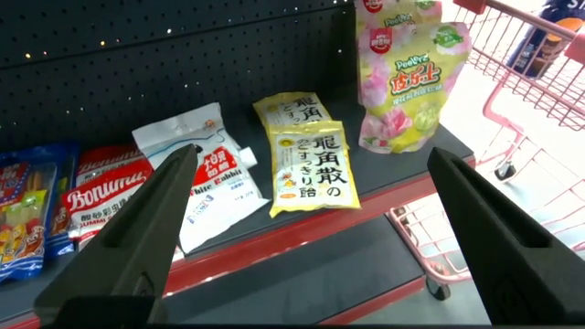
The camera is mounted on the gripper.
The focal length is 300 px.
Out of the spot at (565, 295) and the spot at (329, 181), closest to the camera is the spot at (565, 295).
Looking at the spot at (556, 250) and the spot at (181, 16), the one further back is the spot at (181, 16).
The spot at (19, 87) appears at a camera distance of 45.1 centimeters.
The extra depth of the spot at (302, 255) over the spot at (52, 108) is 35.1 centimeters.
Measured in 3D, the distance from the spot at (329, 181) to the spot at (181, 16) is 35.1 centimeters.
Measured point to point, the spot at (52, 108) and the spot at (556, 250) are 62.5 centimeters apart.
